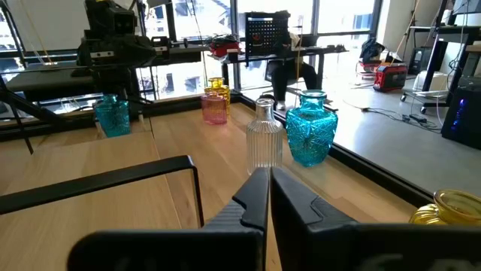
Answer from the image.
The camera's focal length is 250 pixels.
Input: Placing a thin print of this photo face up on a lightbox and looking down, which side would the teal blue vase near (113, 108) appear on: right or left?
A: right B: left
Output: B
Input: If a robot told to pick up whichever of the yellow vase near (455, 210) or the pink vase near (214, 110) is on the right grabbed the wrong one, which did it grab?
A: the pink vase B: the yellow vase
Output: A
Input: Suppose the planner mirrors the frame horizontally. Which side, left or right, holds the yellow vase near (455, 210)?
A: left B: right
Output: A
Input: In a depth map coloured red for near and blue for far, would the teal blue vase near (113, 108) be redder than the yellow vase near (455, 210)?
A: no B: yes
Output: A
Input: If a laser pointer held at the pink vase near (214, 110) put its dot on the teal blue vase near (113, 108), in which direction across the image was it shining, right or left?
A: left B: right
Output: A
Input: With y measured upward from the image's bottom edge, is the y of the yellow vase near (455, 210) less than the y of the pink vase near (214, 110)?
A: no B: yes
Output: B
